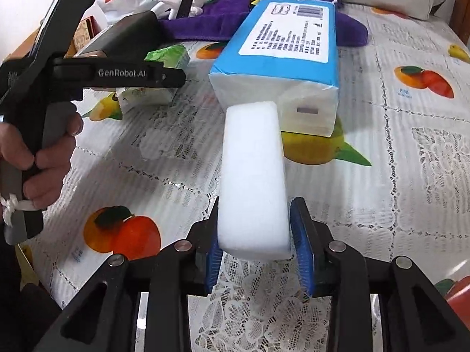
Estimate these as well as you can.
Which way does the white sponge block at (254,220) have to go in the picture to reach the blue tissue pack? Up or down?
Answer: up
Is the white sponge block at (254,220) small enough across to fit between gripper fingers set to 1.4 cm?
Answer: no
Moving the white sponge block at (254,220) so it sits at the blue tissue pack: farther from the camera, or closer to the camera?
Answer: farther
